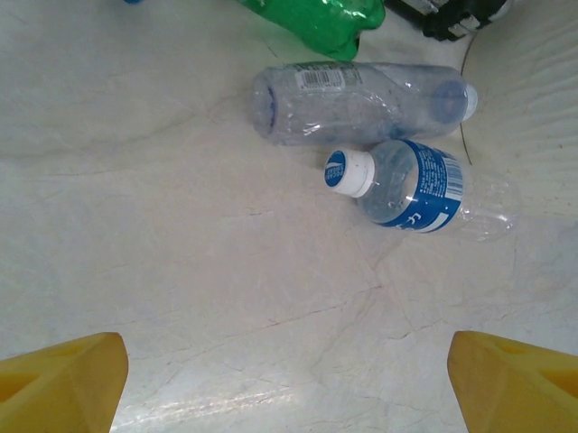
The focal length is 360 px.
Which way is the green bottle at (316, 22) from the hand, and how far along each of the hand's axes? I need it in centimeters. Number only. Use signs: + is right and down and forward. Answer: [2.0, -8.6, 18.4]
remaining TCP advance to the blue-label bottle at (415, 189)? I need it in centimeters. Number only. Answer: 14.4
The gripper needs to line up with the blue-label bottle at (415, 189); what side-to-side move does that take? I need it in centimeters. Number only. Use signs: + is right. Answer: 8.4
